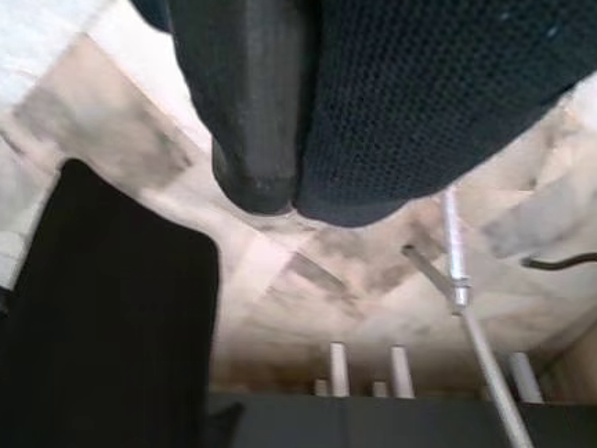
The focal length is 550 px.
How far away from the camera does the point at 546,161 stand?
3.708ft

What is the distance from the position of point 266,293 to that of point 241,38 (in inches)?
55.09

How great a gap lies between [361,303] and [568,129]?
2.262 feet

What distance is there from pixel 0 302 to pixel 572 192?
3.675 feet

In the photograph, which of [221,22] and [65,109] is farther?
[65,109]

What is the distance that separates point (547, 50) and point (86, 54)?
3.215ft

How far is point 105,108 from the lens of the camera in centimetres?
100.6

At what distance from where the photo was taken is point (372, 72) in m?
0.071

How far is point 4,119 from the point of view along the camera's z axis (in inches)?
40.11

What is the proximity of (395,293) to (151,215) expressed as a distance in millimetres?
700

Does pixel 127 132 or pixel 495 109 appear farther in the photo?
pixel 127 132

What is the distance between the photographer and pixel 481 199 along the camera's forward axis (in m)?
1.209

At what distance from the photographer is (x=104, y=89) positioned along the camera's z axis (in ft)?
3.204

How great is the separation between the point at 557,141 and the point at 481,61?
114.5cm

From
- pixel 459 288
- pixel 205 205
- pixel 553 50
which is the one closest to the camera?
pixel 553 50

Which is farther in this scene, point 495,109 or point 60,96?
point 60,96

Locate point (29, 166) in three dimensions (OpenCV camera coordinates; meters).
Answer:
(-0.539, -0.115, 1.104)

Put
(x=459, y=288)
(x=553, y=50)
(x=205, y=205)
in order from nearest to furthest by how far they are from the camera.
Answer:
(x=553, y=50), (x=459, y=288), (x=205, y=205)

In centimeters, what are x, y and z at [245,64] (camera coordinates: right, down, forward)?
(-0.8, -2.3, 8.0)

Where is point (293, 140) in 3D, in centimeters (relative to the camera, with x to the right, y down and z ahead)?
(-0.1, -1.2, 7.9)

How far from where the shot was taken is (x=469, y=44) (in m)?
0.066

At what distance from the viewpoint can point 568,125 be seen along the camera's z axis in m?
1.060

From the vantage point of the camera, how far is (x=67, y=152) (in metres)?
1.081
